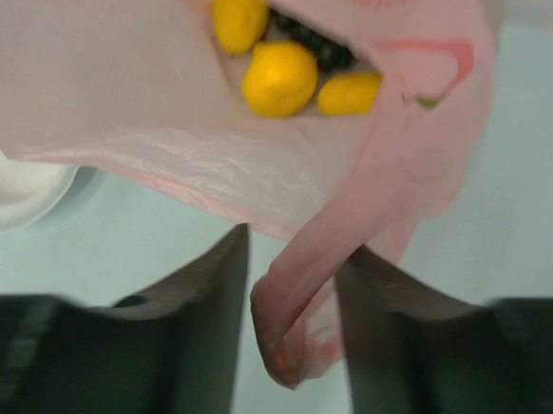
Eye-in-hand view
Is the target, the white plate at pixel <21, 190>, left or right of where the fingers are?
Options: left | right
left
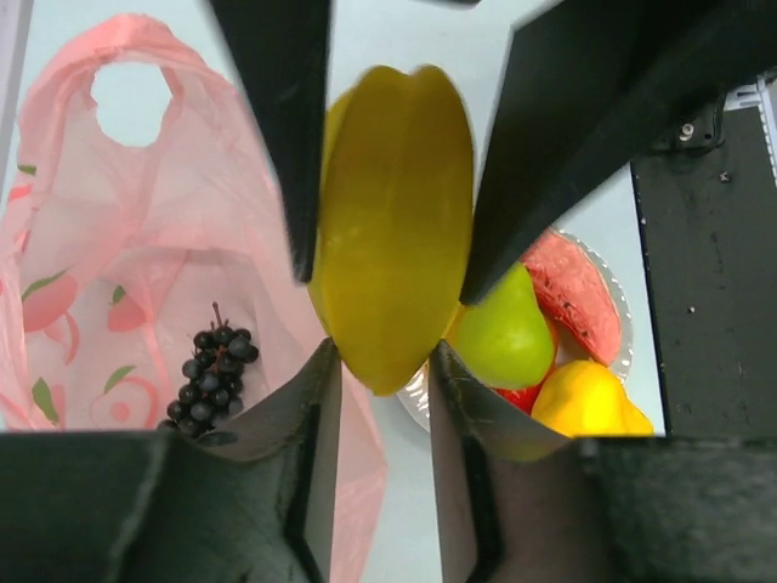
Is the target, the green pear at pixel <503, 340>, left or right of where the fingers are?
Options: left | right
right
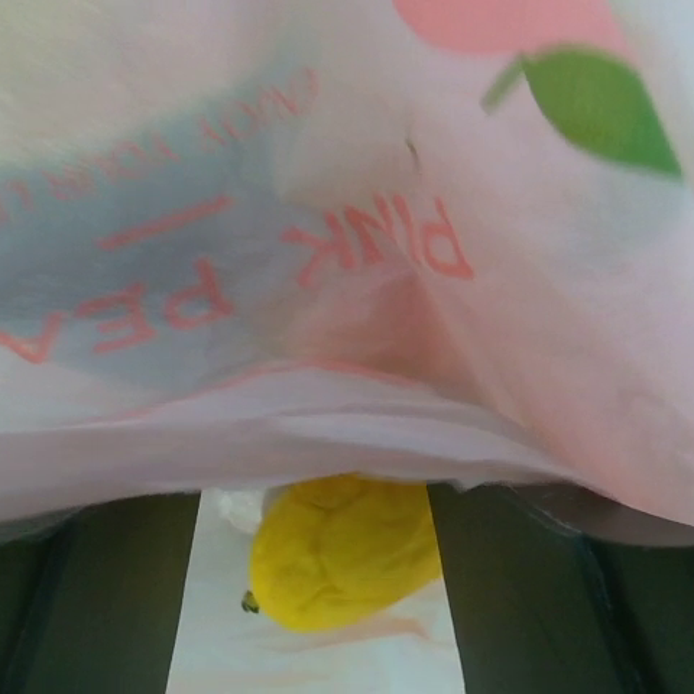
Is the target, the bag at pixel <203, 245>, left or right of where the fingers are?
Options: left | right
left
